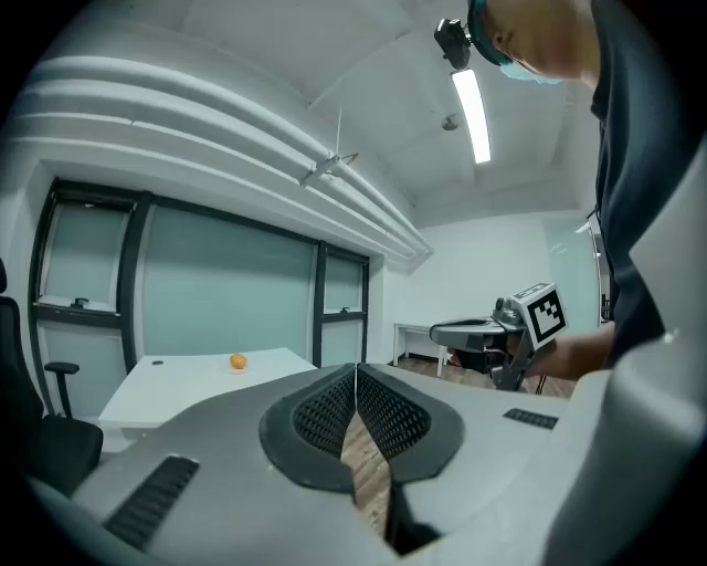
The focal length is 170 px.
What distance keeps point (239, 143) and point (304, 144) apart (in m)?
0.41

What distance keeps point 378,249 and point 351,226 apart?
1.939ft

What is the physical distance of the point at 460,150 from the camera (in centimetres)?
184.1

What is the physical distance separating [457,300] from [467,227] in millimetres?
1343

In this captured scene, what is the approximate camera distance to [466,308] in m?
2.52

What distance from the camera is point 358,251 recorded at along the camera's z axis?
7.786ft

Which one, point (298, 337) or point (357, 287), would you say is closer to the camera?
point (298, 337)

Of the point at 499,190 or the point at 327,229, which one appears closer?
the point at 327,229

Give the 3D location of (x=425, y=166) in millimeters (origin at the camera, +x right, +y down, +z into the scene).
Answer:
(1203, -1988, 2413)

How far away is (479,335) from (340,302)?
2.13m

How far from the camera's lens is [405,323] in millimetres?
2920

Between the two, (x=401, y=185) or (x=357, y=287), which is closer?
(x=357, y=287)

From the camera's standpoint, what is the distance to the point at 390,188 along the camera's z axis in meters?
2.64

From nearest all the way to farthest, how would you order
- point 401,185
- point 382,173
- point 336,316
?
point 336,316
point 382,173
point 401,185

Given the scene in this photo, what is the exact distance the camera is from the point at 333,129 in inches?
66.20

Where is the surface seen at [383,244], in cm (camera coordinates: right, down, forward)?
(44.2, -58.2, 258.1)

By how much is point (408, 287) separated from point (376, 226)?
1.58m

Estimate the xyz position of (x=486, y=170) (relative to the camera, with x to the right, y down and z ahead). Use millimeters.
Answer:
(2548, -2165, 2391)

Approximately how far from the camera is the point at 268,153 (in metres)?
0.84

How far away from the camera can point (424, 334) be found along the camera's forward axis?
2.95 m

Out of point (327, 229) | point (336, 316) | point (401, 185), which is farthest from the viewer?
point (401, 185)

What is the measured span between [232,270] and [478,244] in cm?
348.6

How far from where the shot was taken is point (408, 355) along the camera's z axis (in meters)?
3.10
